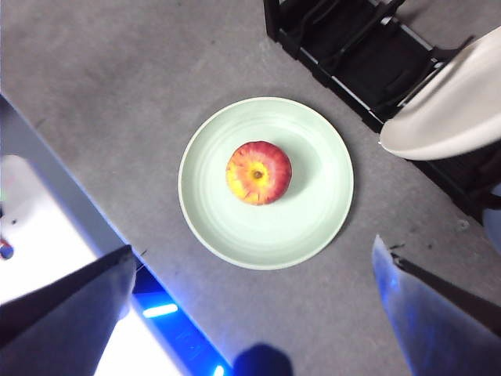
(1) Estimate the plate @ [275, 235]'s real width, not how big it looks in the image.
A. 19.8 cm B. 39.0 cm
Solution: A. 19.8 cm
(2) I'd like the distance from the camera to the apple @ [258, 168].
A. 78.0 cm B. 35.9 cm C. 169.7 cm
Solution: B. 35.9 cm
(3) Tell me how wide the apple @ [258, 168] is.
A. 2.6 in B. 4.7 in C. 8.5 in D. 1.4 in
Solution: A. 2.6 in
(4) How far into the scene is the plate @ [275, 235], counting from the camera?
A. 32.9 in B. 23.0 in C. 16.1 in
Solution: C. 16.1 in
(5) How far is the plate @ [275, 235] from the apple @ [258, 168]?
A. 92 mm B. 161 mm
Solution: A. 92 mm
